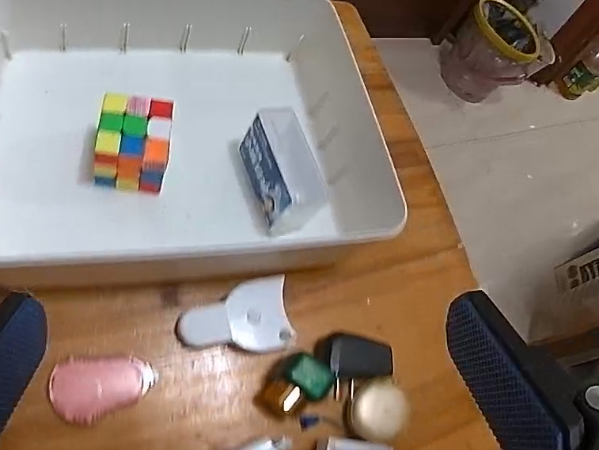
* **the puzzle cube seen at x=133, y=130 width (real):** 5.4 cm
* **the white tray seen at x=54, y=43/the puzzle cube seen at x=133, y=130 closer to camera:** the puzzle cube
